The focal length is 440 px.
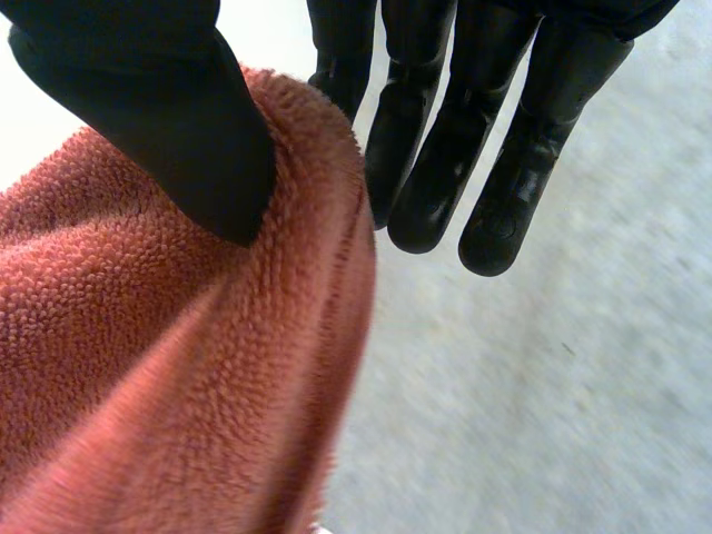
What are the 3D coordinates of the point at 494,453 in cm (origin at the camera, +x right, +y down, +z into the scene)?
(21.3, 28.5, 65.3)

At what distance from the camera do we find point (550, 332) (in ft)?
2.128

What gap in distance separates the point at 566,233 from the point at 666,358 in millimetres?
216

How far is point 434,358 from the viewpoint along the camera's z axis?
74.5 cm

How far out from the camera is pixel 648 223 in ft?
1.996

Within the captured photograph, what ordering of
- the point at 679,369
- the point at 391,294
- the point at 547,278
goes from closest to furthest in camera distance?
the point at 679,369 → the point at 547,278 → the point at 391,294

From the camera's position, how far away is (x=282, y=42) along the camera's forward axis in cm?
100.0

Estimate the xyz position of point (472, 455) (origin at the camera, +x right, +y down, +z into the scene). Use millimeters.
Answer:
(184, 295, 670)

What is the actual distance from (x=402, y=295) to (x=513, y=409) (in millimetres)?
270

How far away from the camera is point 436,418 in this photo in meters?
0.717

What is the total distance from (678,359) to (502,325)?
0.747 feet

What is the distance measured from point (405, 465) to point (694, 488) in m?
0.388

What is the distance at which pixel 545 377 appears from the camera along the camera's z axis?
2.090 ft

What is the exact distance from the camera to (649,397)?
1.839ft

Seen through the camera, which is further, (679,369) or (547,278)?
(547,278)

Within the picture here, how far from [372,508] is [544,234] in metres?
0.540

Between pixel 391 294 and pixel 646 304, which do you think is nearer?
pixel 646 304

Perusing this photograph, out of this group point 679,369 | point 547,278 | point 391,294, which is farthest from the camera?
point 391,294

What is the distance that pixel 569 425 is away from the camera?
0.605 meters

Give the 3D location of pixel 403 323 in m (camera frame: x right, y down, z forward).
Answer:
(0.093, 0.108, 0.795)

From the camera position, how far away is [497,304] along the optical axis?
705 mm

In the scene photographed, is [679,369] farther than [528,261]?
No

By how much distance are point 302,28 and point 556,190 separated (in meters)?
0.669
